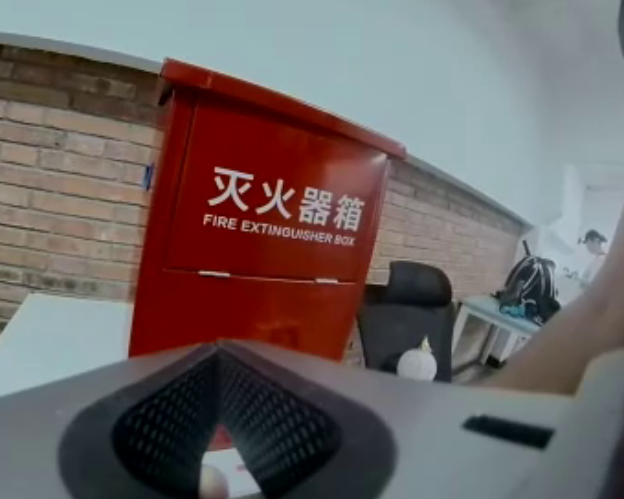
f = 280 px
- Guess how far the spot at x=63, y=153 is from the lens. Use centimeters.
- About 49.6 cm
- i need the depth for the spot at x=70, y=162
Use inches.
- About 20.3 in
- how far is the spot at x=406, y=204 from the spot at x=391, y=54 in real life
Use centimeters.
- About 67.2 cm
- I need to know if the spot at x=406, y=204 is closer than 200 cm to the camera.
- Yes
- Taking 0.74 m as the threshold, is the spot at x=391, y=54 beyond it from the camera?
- Yes
